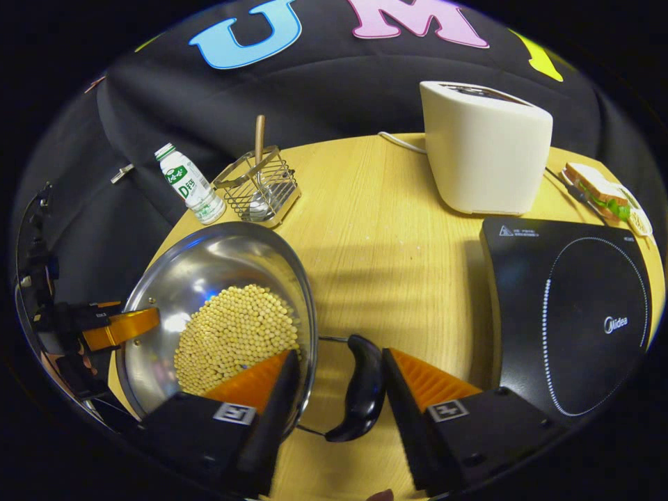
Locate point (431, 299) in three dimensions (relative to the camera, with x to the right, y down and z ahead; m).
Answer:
(0.091, 0.052, 0.192)

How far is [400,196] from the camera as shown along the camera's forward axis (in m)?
0.298

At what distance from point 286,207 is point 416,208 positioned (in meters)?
0.186

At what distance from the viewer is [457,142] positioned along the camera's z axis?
0.563 feet

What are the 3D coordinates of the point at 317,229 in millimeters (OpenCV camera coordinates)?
(-22, -32, 298)

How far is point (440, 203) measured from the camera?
26.7 cm

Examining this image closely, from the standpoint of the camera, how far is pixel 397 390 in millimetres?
90

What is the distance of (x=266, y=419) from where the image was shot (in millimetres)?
61

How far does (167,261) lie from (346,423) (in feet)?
0.863

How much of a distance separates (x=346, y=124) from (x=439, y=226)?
47.0 cm

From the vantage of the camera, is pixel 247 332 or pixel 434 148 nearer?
pixel 247 332

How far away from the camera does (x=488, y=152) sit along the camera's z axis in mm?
160

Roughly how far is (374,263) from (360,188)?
15.9 centimetres

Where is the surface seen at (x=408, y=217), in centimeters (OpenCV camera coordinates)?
(9.3, -4.7, 26.7)

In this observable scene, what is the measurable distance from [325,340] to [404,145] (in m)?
0.412

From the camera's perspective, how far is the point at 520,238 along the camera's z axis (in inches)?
5.99

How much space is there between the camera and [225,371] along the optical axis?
172mm

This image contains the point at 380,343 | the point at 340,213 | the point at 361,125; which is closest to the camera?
the point at 380,343

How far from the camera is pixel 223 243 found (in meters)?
0.220

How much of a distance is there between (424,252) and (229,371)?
24.5cm

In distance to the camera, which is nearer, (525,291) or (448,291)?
(525,291)

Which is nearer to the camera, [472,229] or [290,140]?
[472,229]

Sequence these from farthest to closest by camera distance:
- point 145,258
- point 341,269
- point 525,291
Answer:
point 145,258
point 341,269
point 525,291
